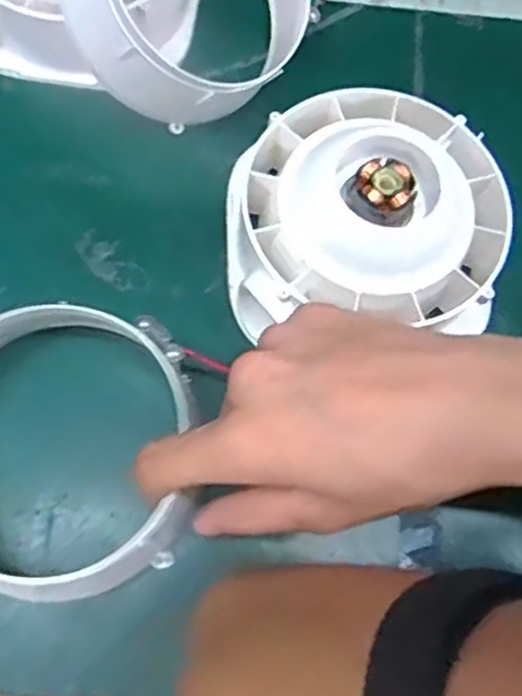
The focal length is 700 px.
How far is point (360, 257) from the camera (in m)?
0.322
